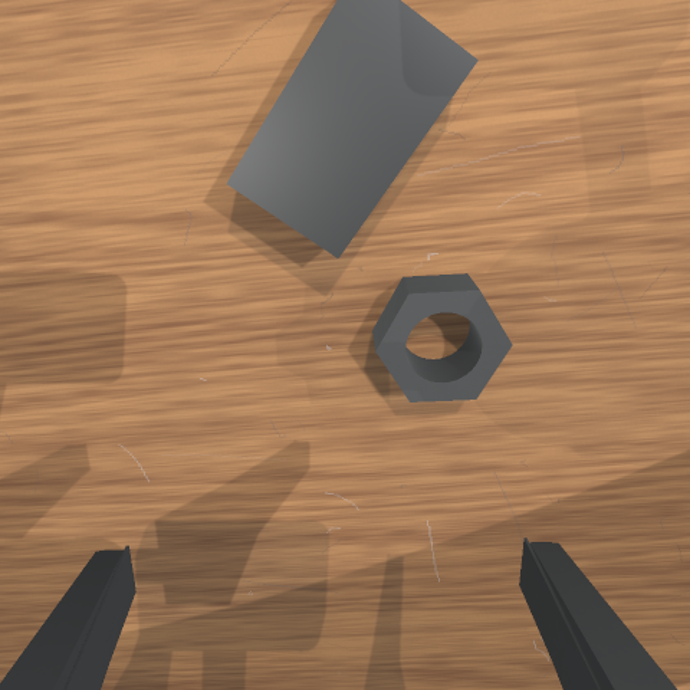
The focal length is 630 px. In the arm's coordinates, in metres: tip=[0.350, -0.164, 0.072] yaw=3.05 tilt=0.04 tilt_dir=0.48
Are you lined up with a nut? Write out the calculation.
Nut: at (452, 368)
Going straight down, the gripper lands at: (330, 345)
Offset right in the image ≈ 0.043 m
Offset up in the image ≈ -0.005 m
Image right, in the arm's axes = (cos(yaw), sin(yaw)) = (cos(3.05), sin(3.05)) = (-0.996, 0.091)
Image up, in the arm's axes = (-sin(yaw), cos(yaw)) = (-0.091, -0.996)
Move = offset right · image right + offset up · image up = 0.043 · (-0.996, 0.091) + (-0.005) · (-0.091, -0.996) = (-0.042, 0.009) m
Goal = tip + move = (0.350, -0.164) + (-0.042, 0.009) = (0.308, -0.155) m
Length of the move = √((-0.042)² + 0.009²) = 0.043 m
Lined up (within 0.02 m)? 0.043 ≥ 0.02, so no
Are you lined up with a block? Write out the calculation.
Block: at (351, 118)
Going straight down, the gripper lands at: (330, 345)
Offset right in the image ≈ 0.008 m
Offset up in the image ≈ 0.078 m
Image right, in the arm's axes = (cos(yaw), sin(yaw)) = (cos(3.05), sin(3.05)) = (-0.996, 0.091)
Image up, in the arm's axes = (-sin(yaw), cos(yaw)) = (-0.091, -0.996)
Move = offset right · image right + offset up · image up = 0.008 · (-0.996, 0.091) + 0.078 · (-0.091, -0.996) = (-0.015, -0.077) m
Goal = tip + move = (0.350, -0.164) + (-0.015, -0.077) = (0.335, -0.241) m
Length of the move = √((-0.015)² + (-0.077)²) = 0.078 m
Lined up (within 0.02 m)? 0.078 ≥ 0.02, so no
